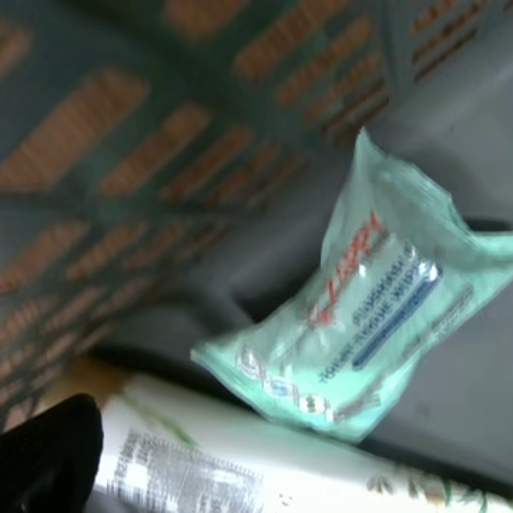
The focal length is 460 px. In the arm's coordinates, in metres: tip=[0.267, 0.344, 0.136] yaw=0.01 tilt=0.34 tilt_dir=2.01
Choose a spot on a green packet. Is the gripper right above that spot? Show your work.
Green packet: at (318, 365)
Going straight down, the gripper lands at: (349, 322)
Error right in the image ≈ -0.012 m
Error up in the image ≈ -0.019 m
Image right, in the arm's axes = (cos(yaw), sin(yaw)) = (cos(0.01), sin(0.01)) = (1.000, 0.010)
Image up, in the arm's axes = (-sin(yaw), cos(yaw)) = (-0.010, 1.000)
Move = error right * image right + error up * image up = -0.012 * (1.000, 0.010) + (-0.019) * (-0.010, 1.000) = (-0.012, -0.019) m
Goal = tip + move = (0.267, 0.344) + (-0.012, -0.019) = (0.255, 0.325) m
Distance to move = sqrt((-0.012)^2 + (-0.019)^2) = 0.022 m
Lined up (within 0.02 m)? 0.022 >= 0.02, so no
